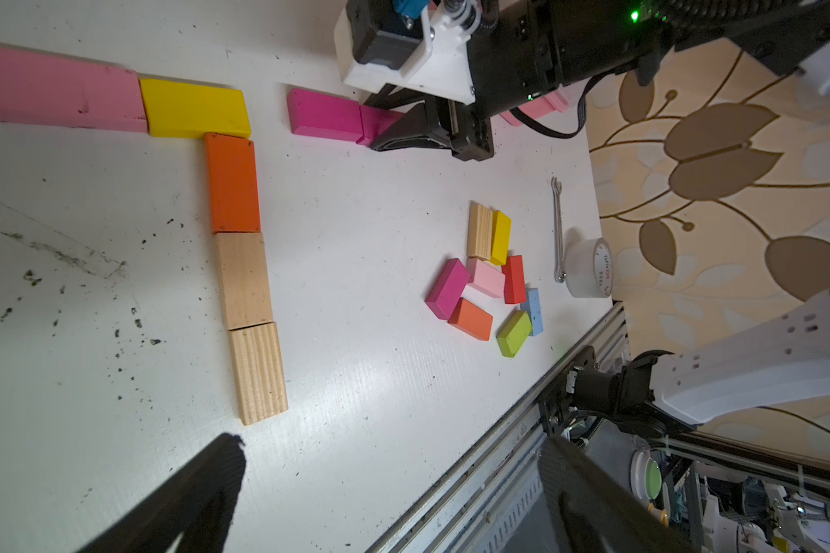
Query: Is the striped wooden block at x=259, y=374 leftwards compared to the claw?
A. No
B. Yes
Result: B
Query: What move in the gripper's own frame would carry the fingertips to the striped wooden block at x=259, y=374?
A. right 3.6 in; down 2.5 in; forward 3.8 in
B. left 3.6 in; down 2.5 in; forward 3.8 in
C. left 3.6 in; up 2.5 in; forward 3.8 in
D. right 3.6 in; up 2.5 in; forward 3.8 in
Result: B
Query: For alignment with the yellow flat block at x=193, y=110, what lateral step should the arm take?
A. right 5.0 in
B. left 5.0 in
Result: B
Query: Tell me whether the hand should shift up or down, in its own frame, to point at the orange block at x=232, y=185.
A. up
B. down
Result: A
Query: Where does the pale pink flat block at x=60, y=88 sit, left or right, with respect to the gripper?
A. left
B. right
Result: A
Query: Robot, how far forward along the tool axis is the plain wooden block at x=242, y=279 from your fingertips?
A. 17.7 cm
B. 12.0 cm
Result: B
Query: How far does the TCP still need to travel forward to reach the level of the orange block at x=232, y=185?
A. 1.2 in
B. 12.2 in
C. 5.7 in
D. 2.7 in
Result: C
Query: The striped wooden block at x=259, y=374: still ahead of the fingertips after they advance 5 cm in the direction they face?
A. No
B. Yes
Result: B
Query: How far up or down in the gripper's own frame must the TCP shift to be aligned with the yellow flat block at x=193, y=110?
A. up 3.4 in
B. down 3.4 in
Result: A
